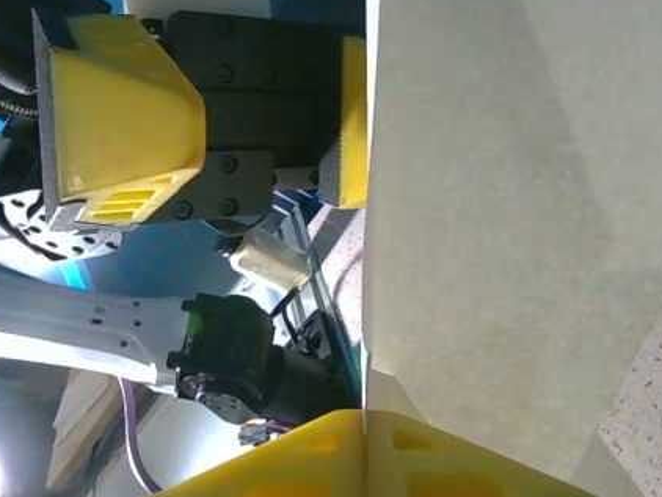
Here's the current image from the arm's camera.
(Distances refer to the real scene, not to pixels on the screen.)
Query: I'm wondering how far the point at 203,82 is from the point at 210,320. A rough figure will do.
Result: approximately 32 centimetres
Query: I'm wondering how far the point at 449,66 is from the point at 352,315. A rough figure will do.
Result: approximately 47 centimetres
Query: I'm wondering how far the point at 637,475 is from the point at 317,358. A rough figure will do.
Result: approximately 33 centimetres
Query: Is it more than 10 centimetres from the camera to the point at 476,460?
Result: nope
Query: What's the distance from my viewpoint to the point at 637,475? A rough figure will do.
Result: approximately 32 centimetres
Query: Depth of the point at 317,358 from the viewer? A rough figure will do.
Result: approximately 59 centimetres
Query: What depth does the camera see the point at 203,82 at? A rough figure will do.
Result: approximately 20 centimetres
